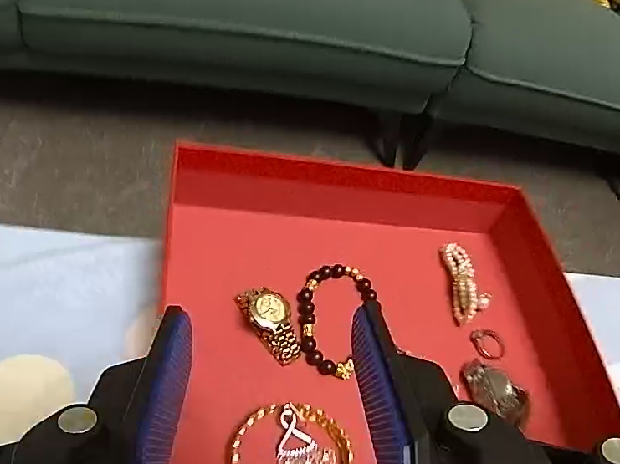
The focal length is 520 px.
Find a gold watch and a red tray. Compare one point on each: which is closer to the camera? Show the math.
Gold watch: pixel (263, 308), depth ≈ 26.3 cm
Red tray: pixel (250, 217), depth ≈ 32.7 cm
Depths: 26.3 < 32.7
Answer: gold watch
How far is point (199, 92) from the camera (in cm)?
107.4
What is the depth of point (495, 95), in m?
0.820
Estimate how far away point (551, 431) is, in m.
0.255
